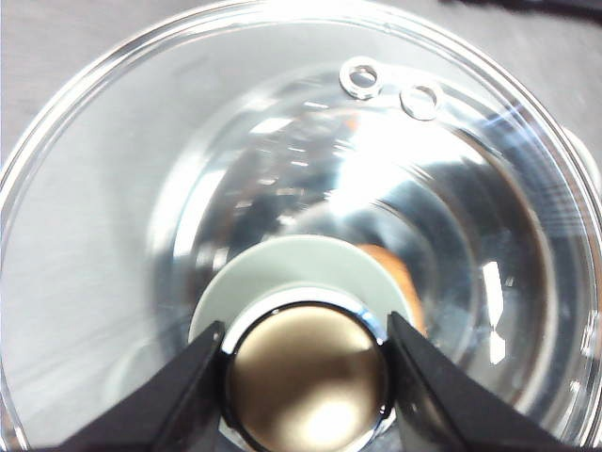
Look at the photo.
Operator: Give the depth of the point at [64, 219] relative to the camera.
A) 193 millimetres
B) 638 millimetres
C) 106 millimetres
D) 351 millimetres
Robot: D) 351 millimetres
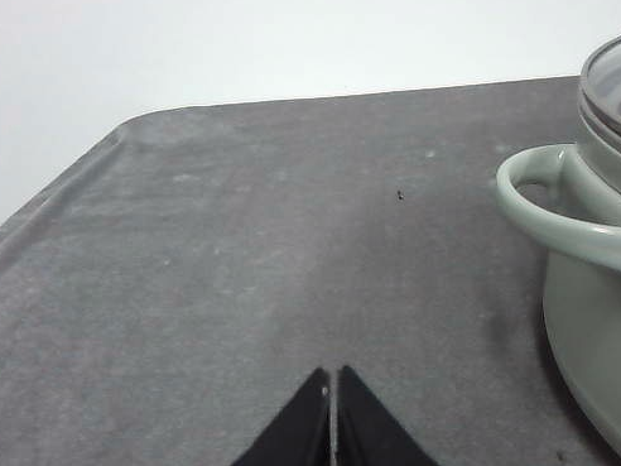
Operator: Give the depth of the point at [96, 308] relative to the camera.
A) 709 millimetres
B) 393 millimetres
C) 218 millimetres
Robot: B) 393 millimetres
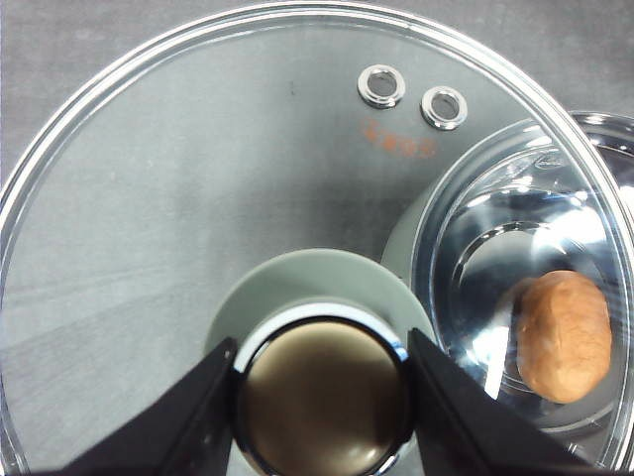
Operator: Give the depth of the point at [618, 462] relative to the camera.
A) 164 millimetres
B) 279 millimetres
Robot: A) 164 millimetres
